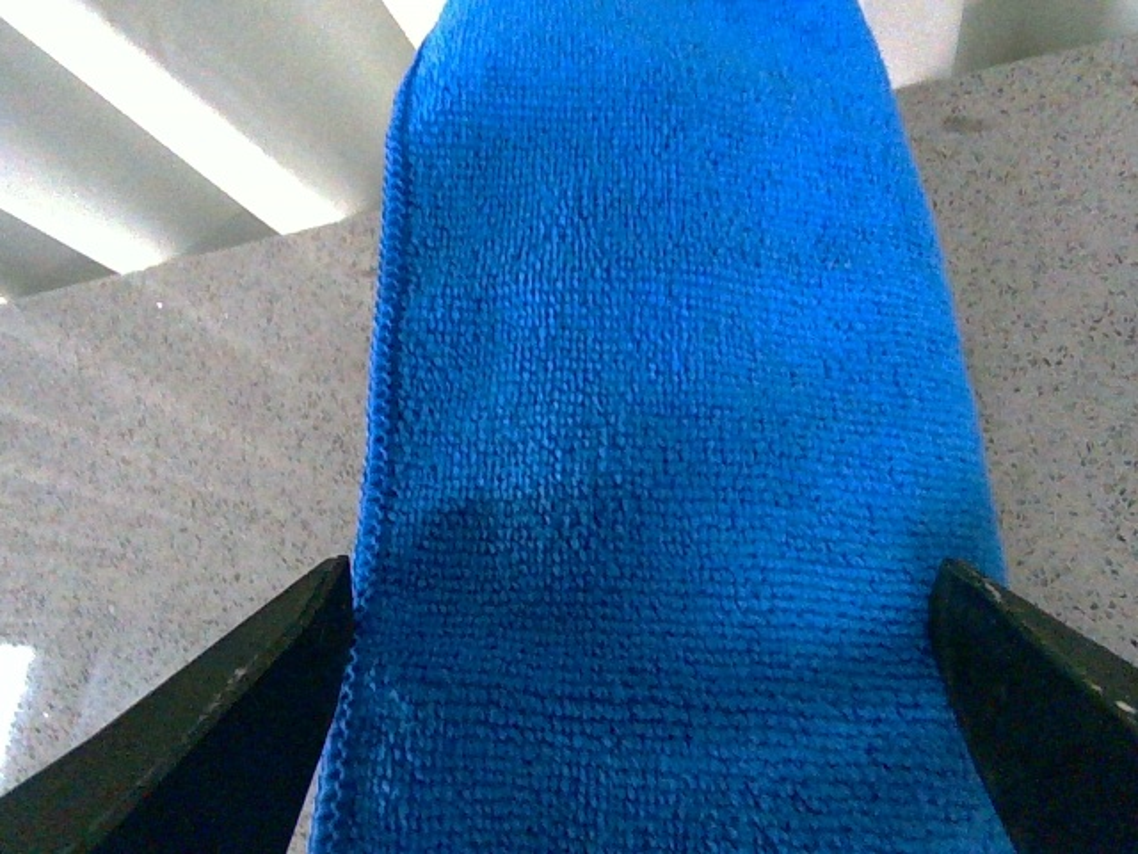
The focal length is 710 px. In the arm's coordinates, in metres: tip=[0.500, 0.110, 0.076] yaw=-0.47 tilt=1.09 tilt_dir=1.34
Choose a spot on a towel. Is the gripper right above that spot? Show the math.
Towel: pixel (673, 472)
Spot straight below the gripper: (630, 587)
Offset right in the picture ≈ 0.008 m
Offset up in the picture ≈ 0.015 m
Picture right, in the arm's axes = (cos(yaw), sin(yaw)) = (cos(-0.47), sin(-0.47)) = (0.892, -0.453)
Picture up, in the arm's axes = (-sin(yaw), cos(yaw)) = (0.453, 0.892)
Move = offset right × picture right + offset up × picture up = 0.008 × (0.892, -0.453) + 0.015 × (0.453, 0.892) = (0.014, 0.010) m
New position = tip + move = (0.500, 0.110) + (0.014, 0.010) = (0.514, 0.120) m
Distance to move = √(0.014² + 0.010²) = 0.017 m
Lined up (within 0.02 m)? 0.017 < 0.02, so yes
